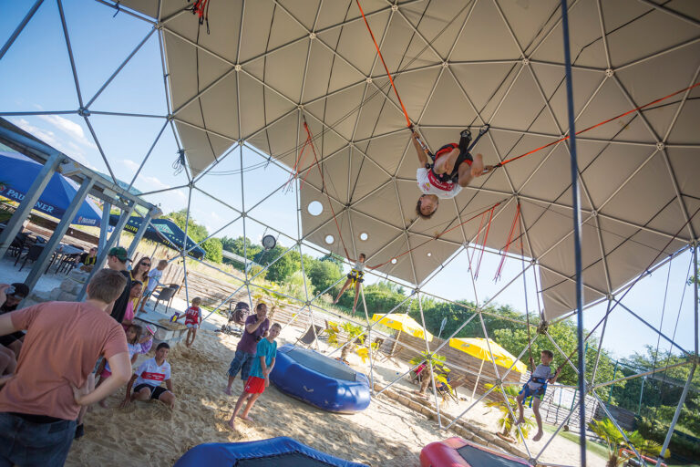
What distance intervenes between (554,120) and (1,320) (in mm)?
8551

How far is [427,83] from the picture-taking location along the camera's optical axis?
24.6 ft

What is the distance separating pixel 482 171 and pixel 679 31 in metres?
3.55

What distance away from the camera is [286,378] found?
7566 mm

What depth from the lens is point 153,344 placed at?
6855 millimetres

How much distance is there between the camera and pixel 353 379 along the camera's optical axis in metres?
8.38

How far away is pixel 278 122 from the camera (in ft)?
29.9

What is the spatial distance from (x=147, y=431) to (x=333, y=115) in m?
7.52

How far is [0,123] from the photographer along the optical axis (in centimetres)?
435

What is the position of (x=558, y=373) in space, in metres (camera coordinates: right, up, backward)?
(4.43, -2.97, -7.10)

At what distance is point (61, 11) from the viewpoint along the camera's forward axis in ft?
17.7

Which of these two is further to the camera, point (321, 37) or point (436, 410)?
point (436, 410)

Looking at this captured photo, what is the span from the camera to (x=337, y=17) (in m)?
6.67

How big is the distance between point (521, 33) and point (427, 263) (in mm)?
7105

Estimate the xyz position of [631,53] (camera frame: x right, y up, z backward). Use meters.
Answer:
(4.66, 2.98, -5.53)

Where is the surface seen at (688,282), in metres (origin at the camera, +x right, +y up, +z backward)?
(6.52, -0.94, -6.43)

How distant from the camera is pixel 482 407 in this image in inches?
546

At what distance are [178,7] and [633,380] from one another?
98.6 ft

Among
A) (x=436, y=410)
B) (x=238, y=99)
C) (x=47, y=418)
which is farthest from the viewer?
(x=436, y=410)

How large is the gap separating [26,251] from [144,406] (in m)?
8.83

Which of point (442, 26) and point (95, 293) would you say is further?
point (442, 26)

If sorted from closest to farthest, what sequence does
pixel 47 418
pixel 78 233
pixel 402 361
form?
pixel 47 418
pixel 78 233
pixel 402 361

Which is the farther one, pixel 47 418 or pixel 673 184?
pixel 673 184
